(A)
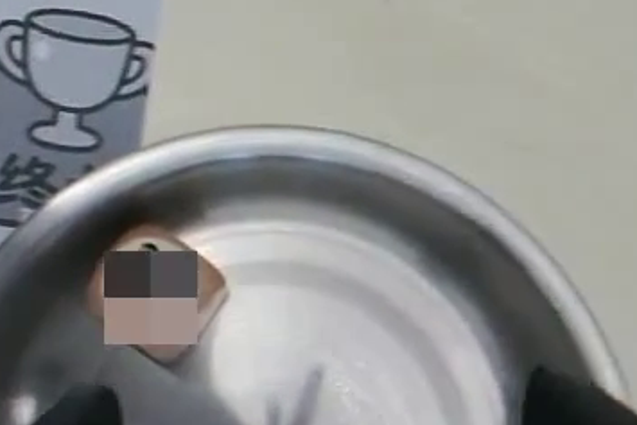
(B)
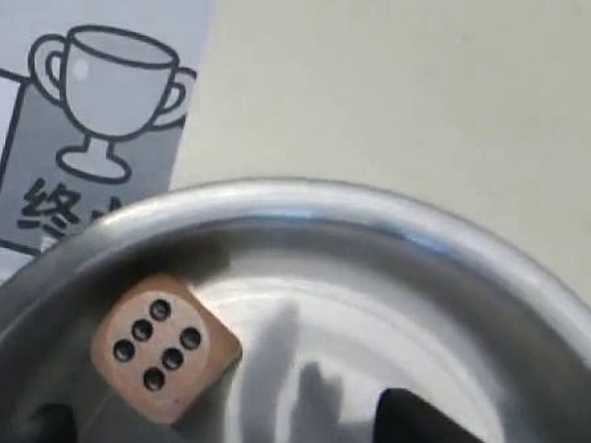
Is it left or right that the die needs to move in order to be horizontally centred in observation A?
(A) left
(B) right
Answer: (B) right
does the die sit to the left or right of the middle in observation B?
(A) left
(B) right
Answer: (A) left
